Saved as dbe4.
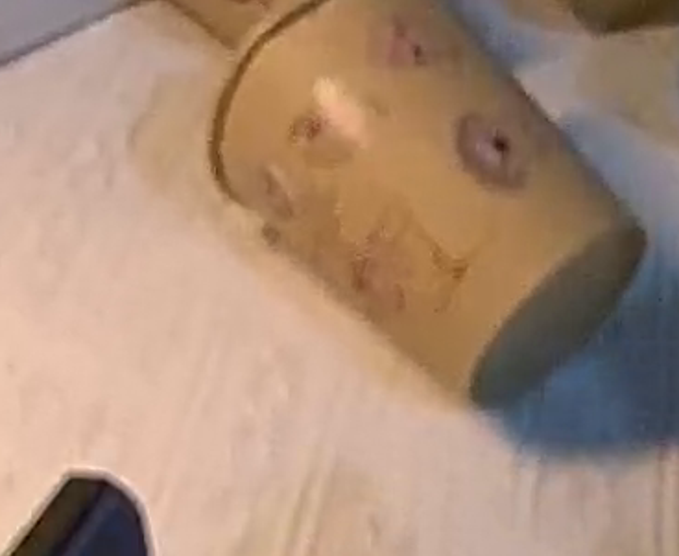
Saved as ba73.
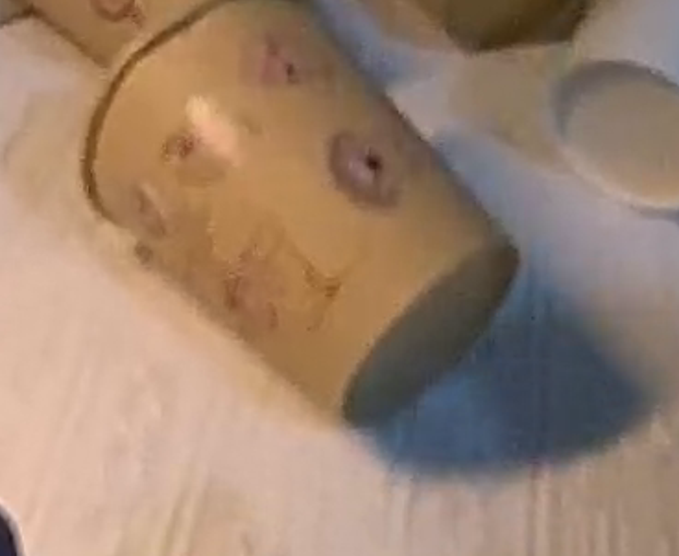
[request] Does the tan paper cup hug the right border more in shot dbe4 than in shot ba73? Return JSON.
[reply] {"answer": "yes"}
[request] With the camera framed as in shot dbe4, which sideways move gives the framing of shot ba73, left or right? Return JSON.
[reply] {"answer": "right"}
